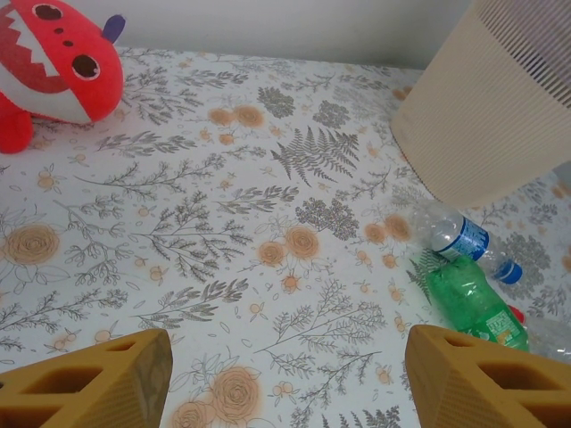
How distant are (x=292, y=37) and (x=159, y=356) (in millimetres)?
615

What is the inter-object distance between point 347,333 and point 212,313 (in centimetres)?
14.2

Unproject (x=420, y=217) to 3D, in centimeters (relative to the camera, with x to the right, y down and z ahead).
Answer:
(17.9, 0.4, 45.1)

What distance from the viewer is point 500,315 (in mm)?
372

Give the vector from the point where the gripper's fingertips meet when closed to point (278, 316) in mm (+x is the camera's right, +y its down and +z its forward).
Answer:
(-5, 68, 257)

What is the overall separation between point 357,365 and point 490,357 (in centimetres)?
30.9

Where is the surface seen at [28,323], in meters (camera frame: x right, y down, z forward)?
(-0.201, 0.087, 0.276)

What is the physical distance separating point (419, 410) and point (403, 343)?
1.072 ft

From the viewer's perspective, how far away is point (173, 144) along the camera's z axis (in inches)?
16.26

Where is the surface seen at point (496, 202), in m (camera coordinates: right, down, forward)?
(0.357, -0.019, 0.579)

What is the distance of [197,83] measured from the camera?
478 mm

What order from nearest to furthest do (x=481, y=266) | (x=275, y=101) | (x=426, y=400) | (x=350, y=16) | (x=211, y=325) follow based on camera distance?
1. (x=426, y=400)
2. (x=211, y=325)
3. (x=481, y=266)
4. (x=275, y=101)
5. (x=350, y=16)

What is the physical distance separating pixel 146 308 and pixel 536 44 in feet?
1.538

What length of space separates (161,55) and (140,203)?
0.241 metres

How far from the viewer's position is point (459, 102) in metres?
0.451

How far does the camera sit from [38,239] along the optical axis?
0.310 m

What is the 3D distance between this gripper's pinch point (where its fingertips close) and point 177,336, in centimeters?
24.7

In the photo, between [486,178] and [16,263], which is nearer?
[16,263]

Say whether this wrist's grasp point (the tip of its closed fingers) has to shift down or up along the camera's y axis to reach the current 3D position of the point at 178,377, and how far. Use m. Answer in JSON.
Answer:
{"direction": "down", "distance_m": 0.103}

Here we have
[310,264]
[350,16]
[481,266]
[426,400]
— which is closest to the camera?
[426,400]

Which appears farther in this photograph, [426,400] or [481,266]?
[481,266]

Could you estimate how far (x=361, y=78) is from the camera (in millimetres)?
629

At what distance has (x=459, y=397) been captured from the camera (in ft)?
0.219

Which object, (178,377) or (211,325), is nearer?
(178,377)

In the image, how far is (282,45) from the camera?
1.983 ft

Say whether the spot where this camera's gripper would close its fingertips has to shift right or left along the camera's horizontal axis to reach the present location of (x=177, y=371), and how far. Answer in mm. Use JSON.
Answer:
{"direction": "left", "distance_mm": 90}

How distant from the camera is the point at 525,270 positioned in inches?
20.37
